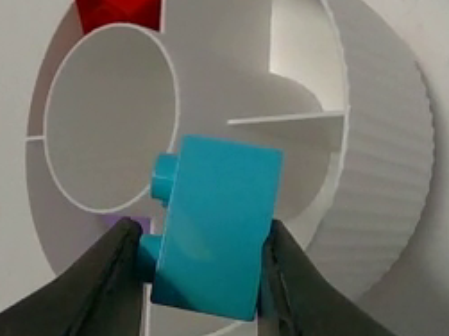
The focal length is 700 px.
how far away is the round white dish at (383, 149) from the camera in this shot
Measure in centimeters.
Approximately 22.0 centimeters.

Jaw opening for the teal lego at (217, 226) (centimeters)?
It's about 1.9 centimeters across.

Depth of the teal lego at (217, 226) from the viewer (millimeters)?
Approximately 130 millimeters.

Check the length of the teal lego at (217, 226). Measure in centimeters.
That's around 3.3 centimeters.

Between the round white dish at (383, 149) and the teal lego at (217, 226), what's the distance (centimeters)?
Approximately 10.4 centimeters.

